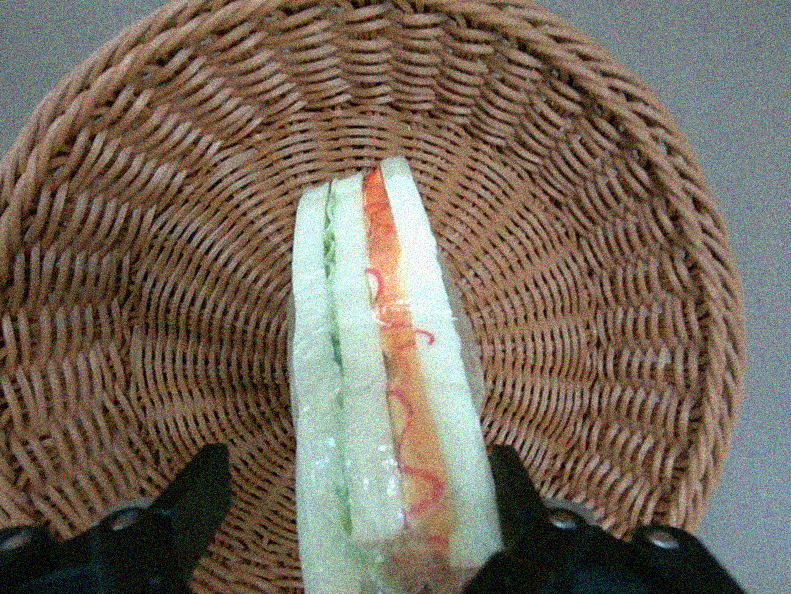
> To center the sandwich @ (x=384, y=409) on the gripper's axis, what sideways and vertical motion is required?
0.8cm to the right and 3.0cm up to line up with the sandwich @ (x=384, y=409).
